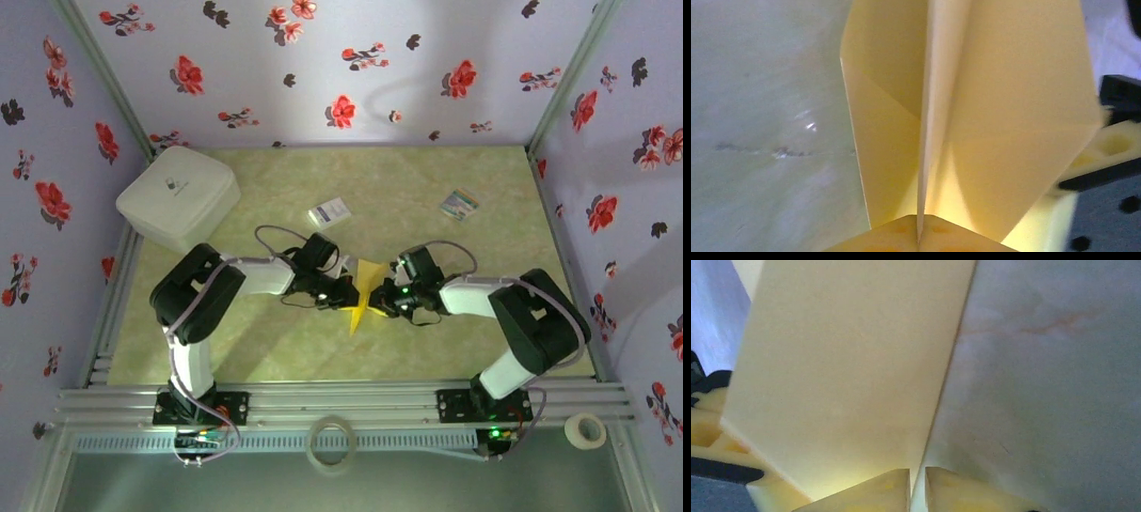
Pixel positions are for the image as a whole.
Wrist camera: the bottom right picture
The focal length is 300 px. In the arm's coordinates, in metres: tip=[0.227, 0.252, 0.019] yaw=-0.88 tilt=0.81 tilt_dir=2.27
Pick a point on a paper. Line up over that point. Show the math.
Paper: pixel (856, 335)
Going straight down, the gripper lands at: (934, 469)
Offset right in the picture ~ -0.012 m
Offset up in the picture ~ 0.048 m
Picture right, in the arm's axes = (cos(yaw), sin(yaw)) = (cos(-0.88), sin(-0.88)) = (0.637, -0.771)
Picture up, in the arm's axes = (-sin(yaw), cos(yaw)) = (0.771, 0.637)
Move = offset right * picture right + offset up * picture up = -0.012 * (0.637, -0.771) + 0.048 * (0.771, 0.637) = (0.029, 0.040) m
Target = tip + move = (0.227, 0.252) + (0.029, 0.040) = (0.256, 0.292) m
Length of the move = sqrt(0.029**2 + 0.040**2) = 0.049 m
Already lined up (within 0.02 m)? 0.049 >= 0.02, so no
